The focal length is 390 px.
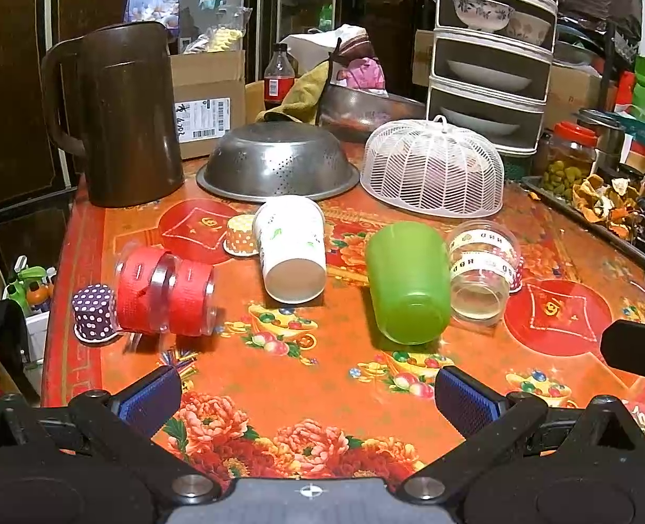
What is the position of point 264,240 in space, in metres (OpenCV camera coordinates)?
(-0.049, -0.018, 0.327)

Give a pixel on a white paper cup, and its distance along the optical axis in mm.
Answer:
(292, 249), 309 mm

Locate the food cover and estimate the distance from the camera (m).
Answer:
(431,167), 0.478 m

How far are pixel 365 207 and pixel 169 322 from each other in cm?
32.6

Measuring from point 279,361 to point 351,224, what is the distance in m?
0.23

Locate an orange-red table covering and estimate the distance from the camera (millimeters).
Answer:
(308, 380), 268 millimeters

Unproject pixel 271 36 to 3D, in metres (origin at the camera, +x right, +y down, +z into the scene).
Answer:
(-0.150, -0.702, 1.065)

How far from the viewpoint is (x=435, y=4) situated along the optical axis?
3.913 ft

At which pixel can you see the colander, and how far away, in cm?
(279,162), 52.4 cm

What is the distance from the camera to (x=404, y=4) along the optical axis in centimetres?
120.4

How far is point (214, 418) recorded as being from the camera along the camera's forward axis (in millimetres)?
235

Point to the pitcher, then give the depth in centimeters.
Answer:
[123,117], 44.6 centimeters

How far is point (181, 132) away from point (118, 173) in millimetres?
186

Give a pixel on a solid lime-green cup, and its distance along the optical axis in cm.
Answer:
(408, 283), 28.0 cm

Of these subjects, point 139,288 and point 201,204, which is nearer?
point 139,288

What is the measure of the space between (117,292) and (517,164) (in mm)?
674

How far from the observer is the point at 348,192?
1.827 feet

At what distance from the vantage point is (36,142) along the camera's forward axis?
85.1 centimetres

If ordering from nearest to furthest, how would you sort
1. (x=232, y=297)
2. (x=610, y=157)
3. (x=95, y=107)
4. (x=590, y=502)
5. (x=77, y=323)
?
(x=590, y=502), (x=77, y=323), (x=232, y=297), (x=95, y=107), (x=610, y=157)

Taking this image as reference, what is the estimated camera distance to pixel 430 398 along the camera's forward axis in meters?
0.26

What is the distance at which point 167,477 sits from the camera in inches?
2.33

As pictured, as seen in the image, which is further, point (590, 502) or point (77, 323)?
point (77, 323)

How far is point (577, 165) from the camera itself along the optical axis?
549mm
